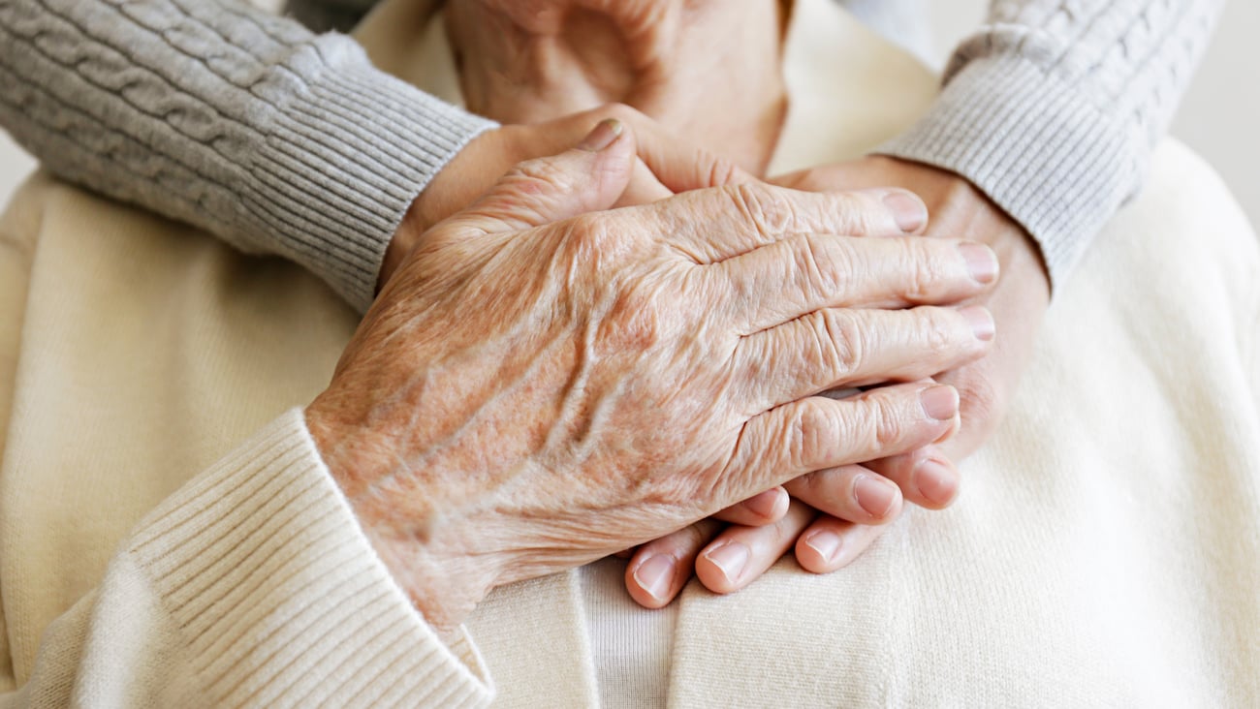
Report the depth value at the ribbed cuff located at <349, 163>. (Unit: inches) Answer: 16.5 in
